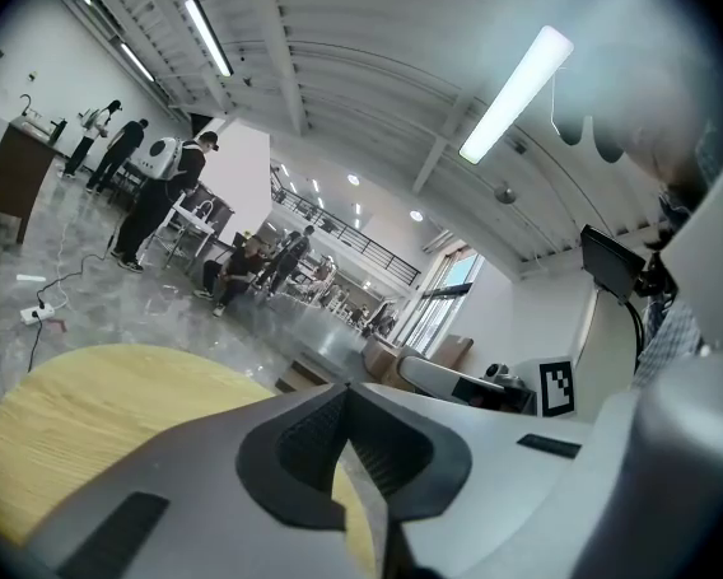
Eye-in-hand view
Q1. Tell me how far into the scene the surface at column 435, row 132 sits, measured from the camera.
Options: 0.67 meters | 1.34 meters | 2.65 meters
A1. 1.34 meters

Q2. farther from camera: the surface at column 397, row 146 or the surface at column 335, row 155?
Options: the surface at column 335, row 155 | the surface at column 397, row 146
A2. the surface at column 335, row 155

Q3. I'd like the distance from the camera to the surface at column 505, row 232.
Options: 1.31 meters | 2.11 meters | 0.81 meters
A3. 2.11 meters

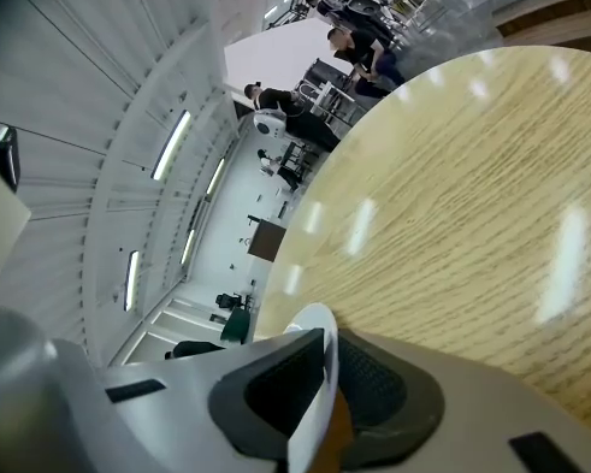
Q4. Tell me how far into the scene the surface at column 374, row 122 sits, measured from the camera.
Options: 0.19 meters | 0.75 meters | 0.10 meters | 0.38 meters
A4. 0.19 meters

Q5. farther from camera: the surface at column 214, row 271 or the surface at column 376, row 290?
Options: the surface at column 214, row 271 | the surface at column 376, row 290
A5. the surface at column 214, row 271

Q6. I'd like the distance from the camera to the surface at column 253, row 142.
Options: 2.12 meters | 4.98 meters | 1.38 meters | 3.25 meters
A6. 4.98 meters

